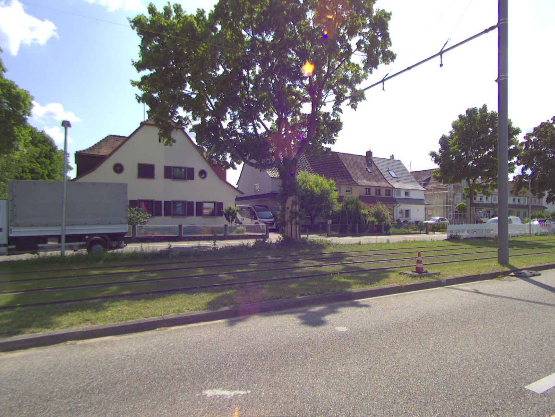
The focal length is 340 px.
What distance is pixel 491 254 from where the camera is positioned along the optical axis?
13096 millimetres

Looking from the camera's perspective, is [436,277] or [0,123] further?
[0,123]

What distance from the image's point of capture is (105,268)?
9855 millimetres

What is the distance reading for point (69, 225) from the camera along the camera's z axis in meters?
12.6

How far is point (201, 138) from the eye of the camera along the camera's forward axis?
1677cm

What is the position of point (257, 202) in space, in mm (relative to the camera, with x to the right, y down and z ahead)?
(-2046, -602, 36043)

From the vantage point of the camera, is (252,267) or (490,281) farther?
(252,267)

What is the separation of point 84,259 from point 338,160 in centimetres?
3860

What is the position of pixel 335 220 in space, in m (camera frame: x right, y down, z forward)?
(6.08, 1.22, 35.90)

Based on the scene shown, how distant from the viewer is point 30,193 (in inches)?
478

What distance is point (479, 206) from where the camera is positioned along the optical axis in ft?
190

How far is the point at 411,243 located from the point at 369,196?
26747mm

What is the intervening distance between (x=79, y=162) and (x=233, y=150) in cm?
1619

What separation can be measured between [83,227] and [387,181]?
137ft

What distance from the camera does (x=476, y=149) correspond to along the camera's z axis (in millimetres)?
24799

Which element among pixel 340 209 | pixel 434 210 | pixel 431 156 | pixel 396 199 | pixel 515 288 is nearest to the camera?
pixel 515 288

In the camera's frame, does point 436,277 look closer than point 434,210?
Yes

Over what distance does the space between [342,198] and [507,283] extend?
26863mm

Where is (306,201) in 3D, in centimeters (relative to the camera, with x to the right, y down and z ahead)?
(289, -73, 3428)

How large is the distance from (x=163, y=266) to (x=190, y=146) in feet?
67.3

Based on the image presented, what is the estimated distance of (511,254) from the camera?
44.0ft

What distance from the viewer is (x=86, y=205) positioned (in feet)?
42.6

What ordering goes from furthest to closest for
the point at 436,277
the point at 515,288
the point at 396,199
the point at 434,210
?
the point at 434,210 → the point at 396,199 → the point at 436,277 → the point at 515,288
